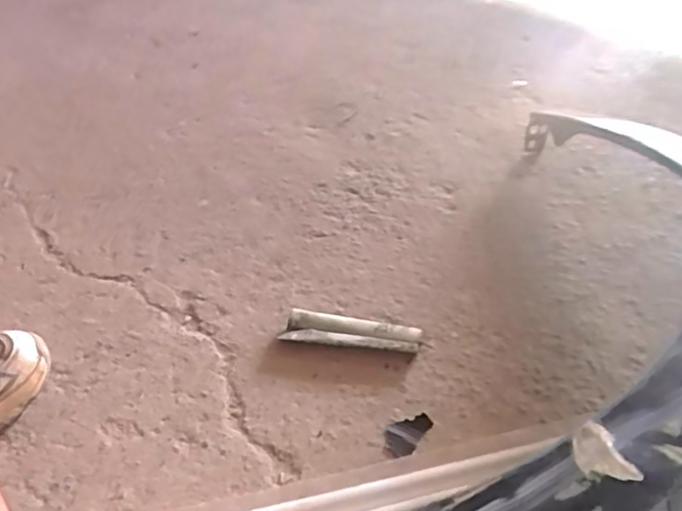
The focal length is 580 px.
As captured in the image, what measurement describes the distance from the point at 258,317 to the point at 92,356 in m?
0.172

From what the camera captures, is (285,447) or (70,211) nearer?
(285,447)

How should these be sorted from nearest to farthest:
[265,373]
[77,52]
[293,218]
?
1. [265,373]
2. [293,218]
3. [77,52]

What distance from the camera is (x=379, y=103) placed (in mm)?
1018

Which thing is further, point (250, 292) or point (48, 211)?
point (48, 211)

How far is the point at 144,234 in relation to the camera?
2.388 ft

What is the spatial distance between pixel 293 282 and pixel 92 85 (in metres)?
0.618

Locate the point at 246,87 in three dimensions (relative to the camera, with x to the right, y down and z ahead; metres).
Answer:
(-0.169, -0.299, 1.029)

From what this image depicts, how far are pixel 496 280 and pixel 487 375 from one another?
0.436ft

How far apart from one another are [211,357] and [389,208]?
0.323 meters

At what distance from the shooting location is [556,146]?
850 mm

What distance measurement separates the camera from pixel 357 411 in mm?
535

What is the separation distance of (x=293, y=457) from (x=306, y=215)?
1.149 feet

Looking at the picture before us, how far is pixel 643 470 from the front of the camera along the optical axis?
0.320 m

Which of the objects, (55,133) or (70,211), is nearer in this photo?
(70,211)

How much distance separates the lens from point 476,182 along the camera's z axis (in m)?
0.841

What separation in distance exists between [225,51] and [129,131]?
0.307 meters

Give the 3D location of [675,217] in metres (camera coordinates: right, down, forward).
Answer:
(0.434, -0.050, 0.749)

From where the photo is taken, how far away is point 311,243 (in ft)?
2.358

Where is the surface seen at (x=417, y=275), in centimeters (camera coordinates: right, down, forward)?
(9.0, 2.3, 67.8)

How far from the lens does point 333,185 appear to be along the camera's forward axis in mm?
817

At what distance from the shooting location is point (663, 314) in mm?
614

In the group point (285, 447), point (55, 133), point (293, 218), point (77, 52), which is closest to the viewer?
point (285, 447)
